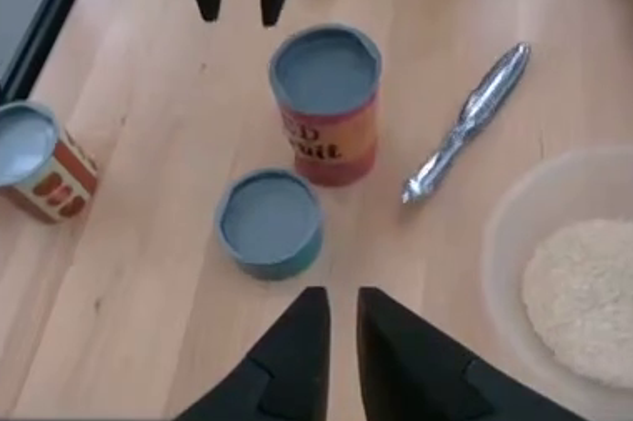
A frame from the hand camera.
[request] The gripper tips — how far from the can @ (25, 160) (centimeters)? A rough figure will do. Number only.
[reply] 31
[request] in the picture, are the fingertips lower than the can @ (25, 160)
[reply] yes
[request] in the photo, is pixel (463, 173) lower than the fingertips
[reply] no
